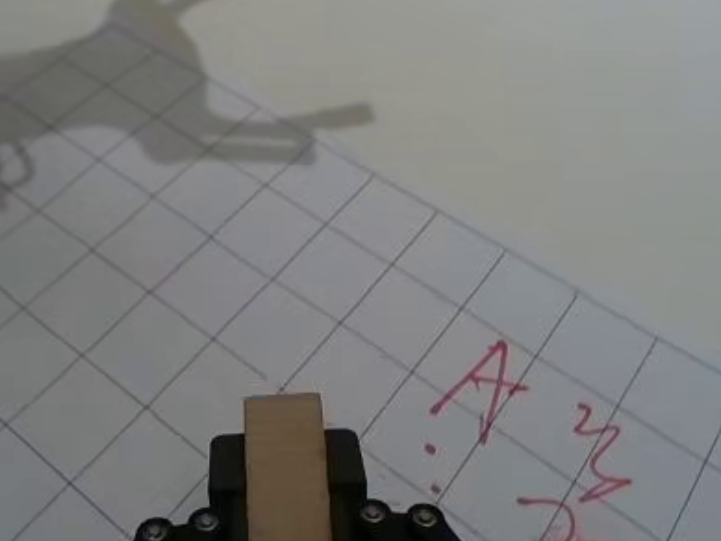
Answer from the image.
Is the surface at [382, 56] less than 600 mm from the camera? Yes
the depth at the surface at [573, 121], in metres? Around 0.269 m
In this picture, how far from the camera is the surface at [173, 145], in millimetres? Around 245 mm
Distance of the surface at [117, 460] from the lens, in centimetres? Around 18.8 cm
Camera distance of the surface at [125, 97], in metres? Around 0.253 m
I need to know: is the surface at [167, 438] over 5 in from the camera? Yes
